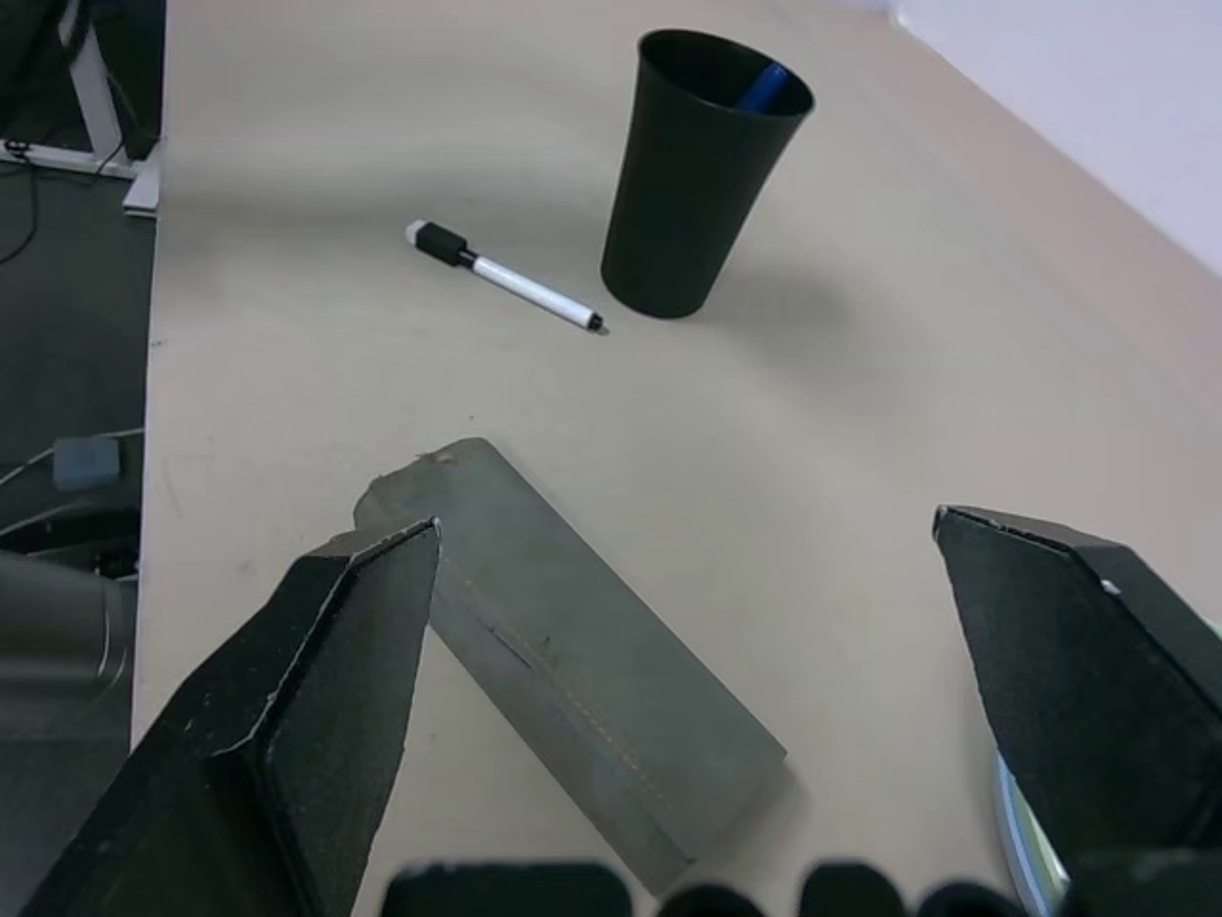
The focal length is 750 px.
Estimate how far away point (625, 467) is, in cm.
31.0
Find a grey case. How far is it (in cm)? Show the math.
Pixel: (638, 730)
Edge pixels: (408, 466), (726, 830)
Span in the image = sqrt((726 - 408)^2 + (830 - 466)^2) = 483 px
Real span ≈ 14.6 cm
Distance = focal length * real span / span in the image = 750 * 14.6 / 483 = 22.7 cm
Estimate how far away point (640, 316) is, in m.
0.376
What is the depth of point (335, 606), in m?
0.073
